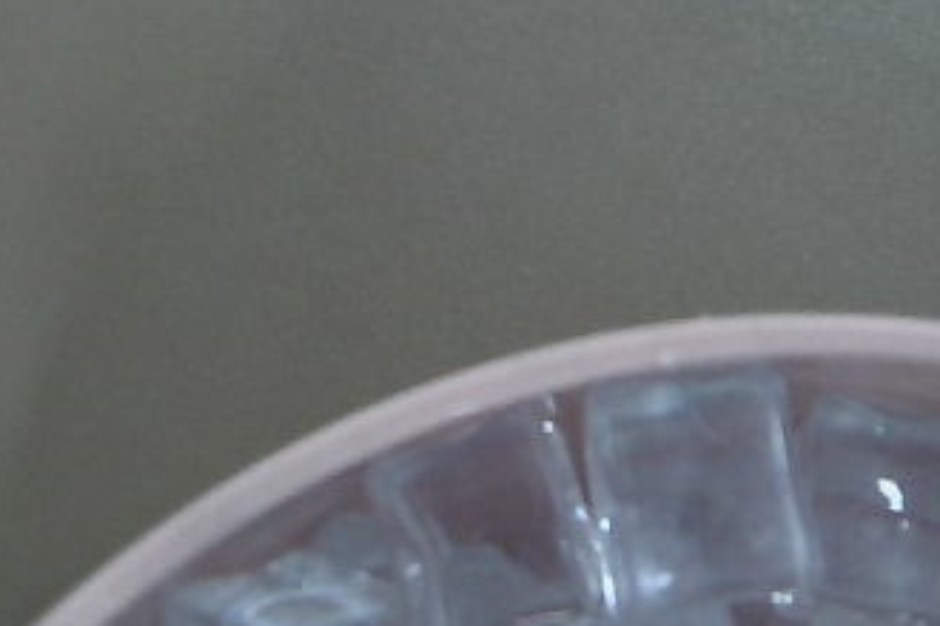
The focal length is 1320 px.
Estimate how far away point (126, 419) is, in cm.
21.0
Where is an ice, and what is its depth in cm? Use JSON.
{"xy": [696, 502], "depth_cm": 17.1}
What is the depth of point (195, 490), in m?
0.209
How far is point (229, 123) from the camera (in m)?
0.216
